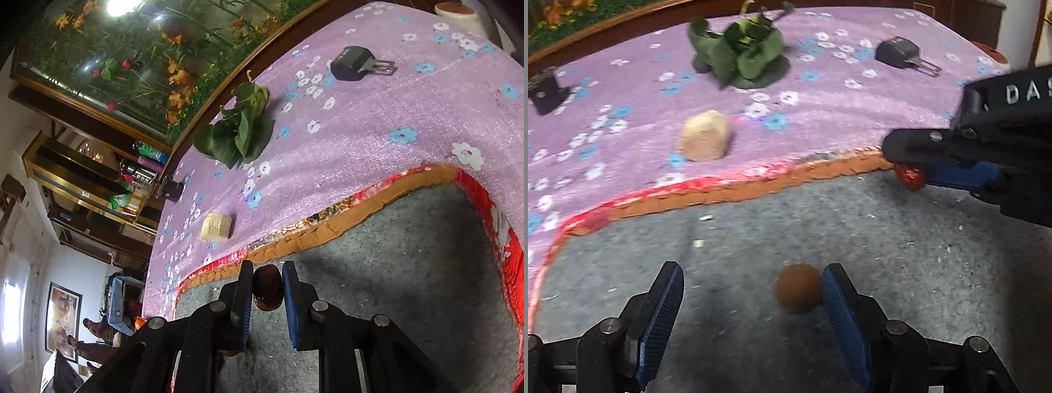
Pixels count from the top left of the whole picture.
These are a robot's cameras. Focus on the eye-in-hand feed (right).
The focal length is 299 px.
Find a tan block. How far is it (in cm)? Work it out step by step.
Pixel: (704, 137)
Edges: (698, 162), (713, 111)
Apparent span = sqrt((713 - 698)^2 + (162 - 111)^2) = 53 px
True span ≈ 4.3 cm
Distance from the camera = focal length * true span / apparent span = 299 * 4.3 / 53 = 24.3 cm
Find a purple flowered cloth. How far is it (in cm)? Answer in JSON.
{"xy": [611, 135], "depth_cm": 29.2}
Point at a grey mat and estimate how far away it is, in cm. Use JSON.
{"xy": [900, 270], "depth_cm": 14.9}
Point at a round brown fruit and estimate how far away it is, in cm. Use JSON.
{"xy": [797, 287], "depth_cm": 13.5}
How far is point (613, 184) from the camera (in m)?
0.237
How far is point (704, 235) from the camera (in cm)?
18.1
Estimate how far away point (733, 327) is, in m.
0.143
